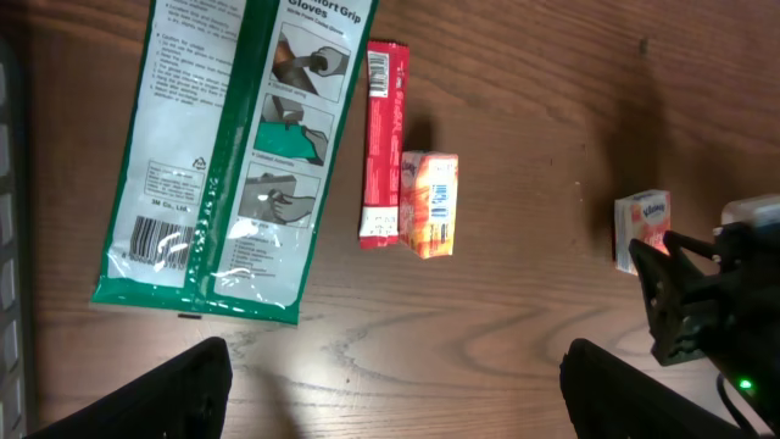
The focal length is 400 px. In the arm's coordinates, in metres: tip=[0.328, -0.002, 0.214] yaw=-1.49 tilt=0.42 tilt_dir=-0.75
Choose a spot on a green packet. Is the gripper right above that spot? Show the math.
Green packet: at (232, 148)
Where the gripper would land: (302, 217)
Offset right in the picture ≈ -0.045 m
Offset up in the picture ≈ 0.049 m
Picture right, in the arm's axes = (cos(yaw), sin(yaw)) = (cos(-1.49), sin(-1.49)) = (0.081, -0.997)
Picture up, in the arm's axes = (-sin(yaw), cos(yaw)) = (0.997, 0.081)
Move = offset right * picture right + offset up * picture up = -0.045 * (0.081, -0.997) + 0.049 * (0.997, 0.081) = (0.045, 0.049) m
New position = tip + move = (0.328, -0.002) + (0.045, 0.049) = (0.373, 0.047) m
Distance to move = sqrt(0.045^2 + 0.049^2) = 0.067 m
Lined up (within 0.02 m)? 0.067 >= 0.02, so no
